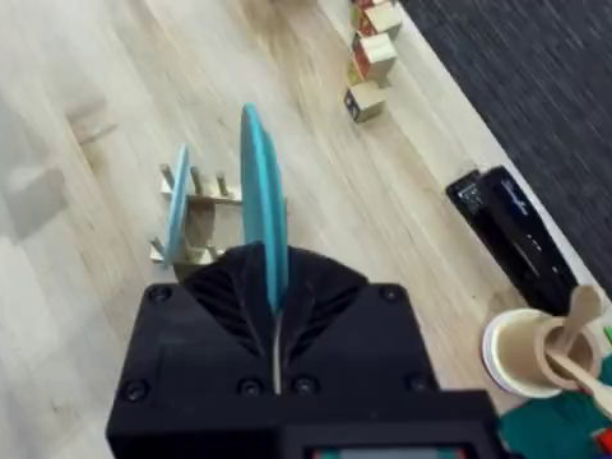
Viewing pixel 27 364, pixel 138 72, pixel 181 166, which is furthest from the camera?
pixel 138 72

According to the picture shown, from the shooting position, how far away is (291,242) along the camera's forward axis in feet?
1.560

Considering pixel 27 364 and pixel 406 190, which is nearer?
pixel 27 364

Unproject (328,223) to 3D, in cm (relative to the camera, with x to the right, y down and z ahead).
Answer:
(2.2, -0.6, 48.5)

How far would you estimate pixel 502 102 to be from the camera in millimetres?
1553

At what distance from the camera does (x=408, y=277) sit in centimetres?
47.9

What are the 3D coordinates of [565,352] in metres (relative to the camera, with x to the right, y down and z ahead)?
(0.216, 0.103, 0.409)

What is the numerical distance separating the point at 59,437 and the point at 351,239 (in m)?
0.331

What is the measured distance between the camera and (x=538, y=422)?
0.454 metres

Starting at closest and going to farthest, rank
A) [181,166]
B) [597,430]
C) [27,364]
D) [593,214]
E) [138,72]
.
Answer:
[181,166] → [27,364] → [597,430] → [138,72] → [593,214]

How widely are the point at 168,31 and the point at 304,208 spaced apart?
261mm

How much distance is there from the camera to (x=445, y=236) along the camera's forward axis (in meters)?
0.495

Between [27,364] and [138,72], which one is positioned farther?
[138,72]

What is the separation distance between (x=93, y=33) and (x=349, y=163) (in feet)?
1.073

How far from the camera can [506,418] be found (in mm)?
453

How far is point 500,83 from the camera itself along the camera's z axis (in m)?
1.570

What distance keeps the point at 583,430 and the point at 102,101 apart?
58.1cm

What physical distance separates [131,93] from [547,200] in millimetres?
1352

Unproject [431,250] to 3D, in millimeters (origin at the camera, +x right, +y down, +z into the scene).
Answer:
(128, 21, 489)

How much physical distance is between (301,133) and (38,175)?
11.01 inches

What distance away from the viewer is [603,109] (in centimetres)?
158.7

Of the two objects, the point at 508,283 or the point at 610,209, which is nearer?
the point at 508,283

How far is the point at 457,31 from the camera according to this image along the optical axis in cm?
160.4
